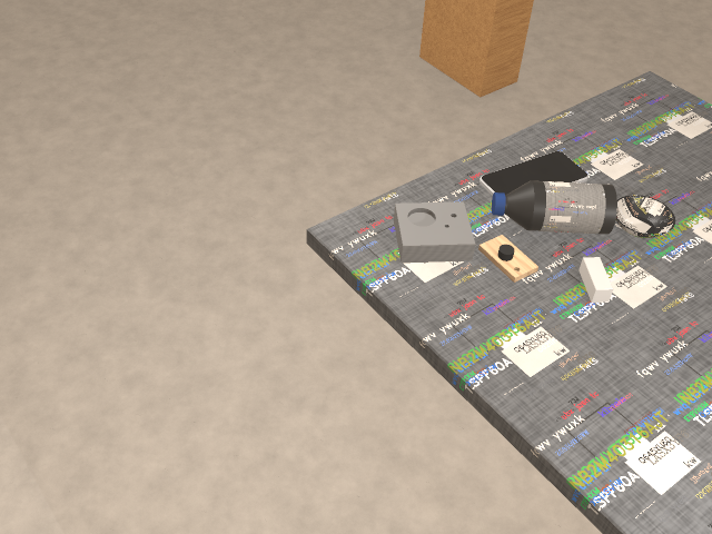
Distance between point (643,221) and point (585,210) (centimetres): 11.2 cm
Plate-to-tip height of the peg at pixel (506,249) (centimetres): 1.1 cm
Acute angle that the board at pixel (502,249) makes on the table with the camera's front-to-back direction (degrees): 35 deg
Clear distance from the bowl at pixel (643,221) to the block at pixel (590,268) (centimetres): 6.9 cm
